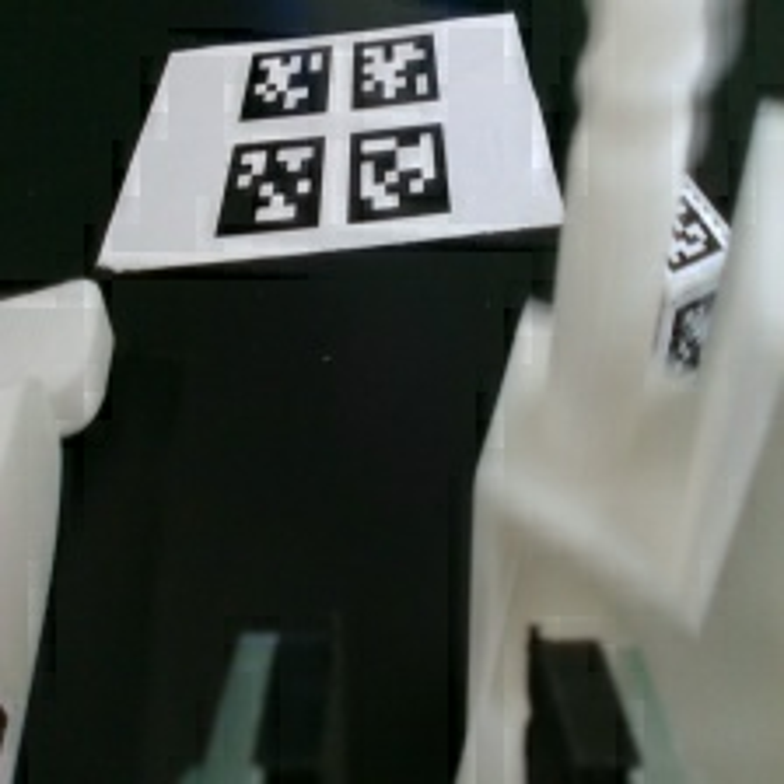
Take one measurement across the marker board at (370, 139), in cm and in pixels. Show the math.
Actual size ~ 21.4 cm
Opposite edges: (130, 167), (541, 120)
Size in the image = sqrt((541 - 130)**2 + (167 - 120)**2) = 414 px
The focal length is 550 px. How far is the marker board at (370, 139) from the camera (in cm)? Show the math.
Depth = focal length * actual size / size in the image = 550 * 21.4 / 414 = 28.4 cm
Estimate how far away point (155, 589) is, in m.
0.174
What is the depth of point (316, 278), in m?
0.239
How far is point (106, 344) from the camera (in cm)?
20.7
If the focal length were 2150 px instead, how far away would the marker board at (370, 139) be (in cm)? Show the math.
Depth = focal length * actual size / size in the image = 2150 * 21.4 / 414 = 111.1 cm
